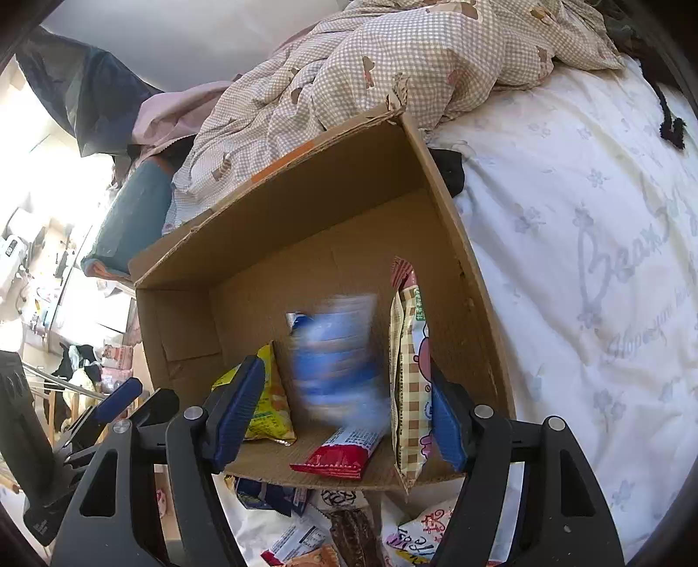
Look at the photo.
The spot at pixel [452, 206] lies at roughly 101 mm from the camera.
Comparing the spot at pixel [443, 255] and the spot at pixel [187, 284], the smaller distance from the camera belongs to the spot at pixel [443, 255].
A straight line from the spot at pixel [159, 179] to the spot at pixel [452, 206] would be 854 mm long.
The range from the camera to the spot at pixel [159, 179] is 638 mm.
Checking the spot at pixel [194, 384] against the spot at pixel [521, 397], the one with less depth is the spot at pixel [521, 397].
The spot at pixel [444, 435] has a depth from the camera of 75 mm.
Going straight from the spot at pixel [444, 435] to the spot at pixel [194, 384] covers 259 mm.
